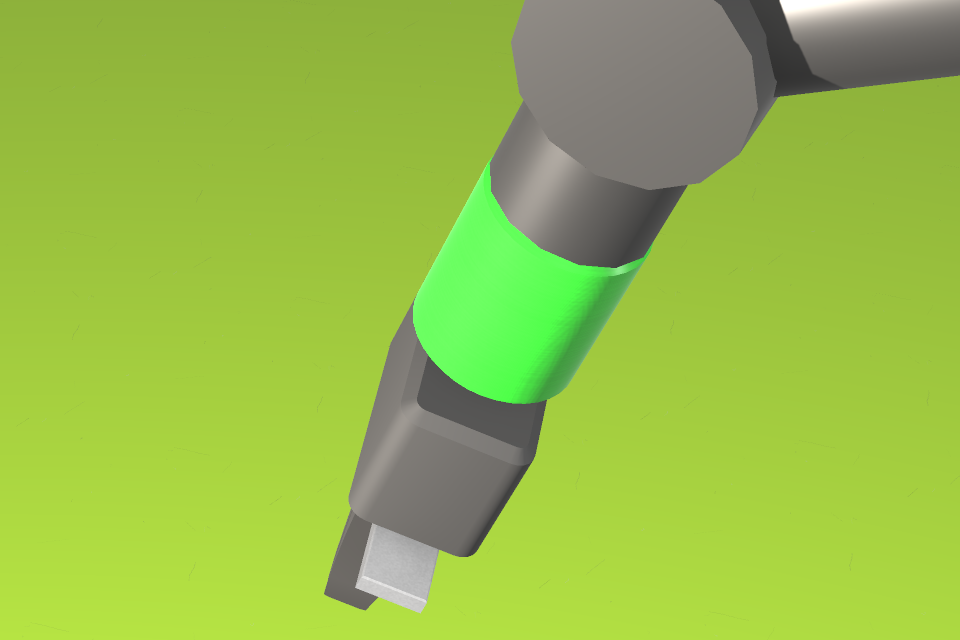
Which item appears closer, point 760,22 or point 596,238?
point 760,22

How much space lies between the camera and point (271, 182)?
2.56 m

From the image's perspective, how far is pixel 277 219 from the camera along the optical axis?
98.74 inches

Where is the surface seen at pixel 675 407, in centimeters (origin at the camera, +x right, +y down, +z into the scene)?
(16.2, 7.2, 231.3)

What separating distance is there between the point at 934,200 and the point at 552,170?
190.6 centimetres

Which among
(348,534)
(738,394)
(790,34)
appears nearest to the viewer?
(790,34)

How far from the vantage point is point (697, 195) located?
101.09 inches

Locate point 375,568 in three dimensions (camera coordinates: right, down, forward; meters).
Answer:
(-0.029, 0.070, 0.783)

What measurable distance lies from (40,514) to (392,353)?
139.1 centimetres

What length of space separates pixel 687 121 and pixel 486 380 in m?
0.12

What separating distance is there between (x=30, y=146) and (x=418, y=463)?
1871 mm

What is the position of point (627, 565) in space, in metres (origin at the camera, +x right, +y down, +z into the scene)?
(0.114, 0.189, 2.153)

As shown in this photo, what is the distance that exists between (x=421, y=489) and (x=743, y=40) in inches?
7.14

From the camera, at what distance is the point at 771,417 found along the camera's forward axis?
90.86 inches

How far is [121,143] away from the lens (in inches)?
102.23

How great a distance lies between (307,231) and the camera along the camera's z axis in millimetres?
2495

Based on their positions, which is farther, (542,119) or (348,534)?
(348,534)

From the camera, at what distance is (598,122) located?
687 mm

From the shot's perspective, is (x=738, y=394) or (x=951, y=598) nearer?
(x=951, y=598)

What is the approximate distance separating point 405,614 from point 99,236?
0.56 m

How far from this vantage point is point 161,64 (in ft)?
8.90

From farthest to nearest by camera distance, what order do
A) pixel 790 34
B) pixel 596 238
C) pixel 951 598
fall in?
pixel 951 598, pixel 596 238, pixel 790 34

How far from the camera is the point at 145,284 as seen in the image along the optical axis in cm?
242.0
